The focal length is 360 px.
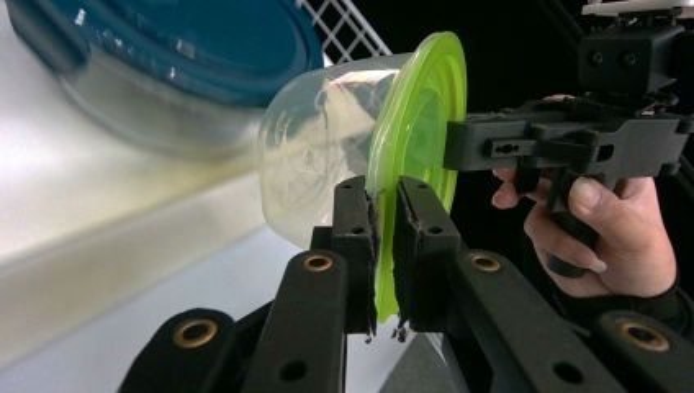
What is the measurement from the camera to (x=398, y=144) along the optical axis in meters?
0.103

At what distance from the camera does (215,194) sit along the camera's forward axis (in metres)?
0.424

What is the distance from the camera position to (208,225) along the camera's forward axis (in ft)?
1.310

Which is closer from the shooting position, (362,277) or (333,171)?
(362,277)

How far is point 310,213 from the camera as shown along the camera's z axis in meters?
0.166

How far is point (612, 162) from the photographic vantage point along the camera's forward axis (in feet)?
0.568

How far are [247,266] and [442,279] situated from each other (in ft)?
1.219

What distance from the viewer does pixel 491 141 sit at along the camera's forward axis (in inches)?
6.69

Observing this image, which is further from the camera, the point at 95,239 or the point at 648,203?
the point at 95,239

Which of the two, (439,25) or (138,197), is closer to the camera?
(138,197)

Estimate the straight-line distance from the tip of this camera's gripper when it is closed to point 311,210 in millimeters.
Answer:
60

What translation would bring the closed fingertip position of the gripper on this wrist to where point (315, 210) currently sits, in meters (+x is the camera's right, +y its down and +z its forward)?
(-0.025, 0.000, 0.053)

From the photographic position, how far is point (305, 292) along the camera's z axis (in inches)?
2.47

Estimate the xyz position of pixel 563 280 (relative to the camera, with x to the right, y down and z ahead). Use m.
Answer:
(0.158, 0.061, 0.254)

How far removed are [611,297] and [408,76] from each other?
241 mm

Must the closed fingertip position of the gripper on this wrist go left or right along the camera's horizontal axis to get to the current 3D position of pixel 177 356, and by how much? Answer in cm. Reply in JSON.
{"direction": "left", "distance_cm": 3.5}

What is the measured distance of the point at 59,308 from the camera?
28.3 cm

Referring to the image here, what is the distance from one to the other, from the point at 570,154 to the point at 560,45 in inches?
39.01

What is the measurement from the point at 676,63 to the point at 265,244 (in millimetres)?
401

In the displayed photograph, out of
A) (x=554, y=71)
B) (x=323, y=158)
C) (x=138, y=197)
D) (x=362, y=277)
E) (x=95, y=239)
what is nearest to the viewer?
(x=362, y=277)

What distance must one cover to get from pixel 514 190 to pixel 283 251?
31.1 cm

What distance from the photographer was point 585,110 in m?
0.202

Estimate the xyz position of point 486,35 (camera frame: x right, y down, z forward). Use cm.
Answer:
(42.2, -47.9, 105.1)

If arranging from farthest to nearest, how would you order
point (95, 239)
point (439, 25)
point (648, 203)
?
1. point (439, 25)
2. point (95, 239)
3. point (648, 203)

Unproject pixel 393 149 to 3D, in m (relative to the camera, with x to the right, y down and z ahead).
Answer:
(0.014, -0.013, 0.102)

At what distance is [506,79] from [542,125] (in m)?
1.002

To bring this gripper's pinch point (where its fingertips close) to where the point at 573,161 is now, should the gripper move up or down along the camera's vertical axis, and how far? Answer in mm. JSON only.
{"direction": "up", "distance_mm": 23}
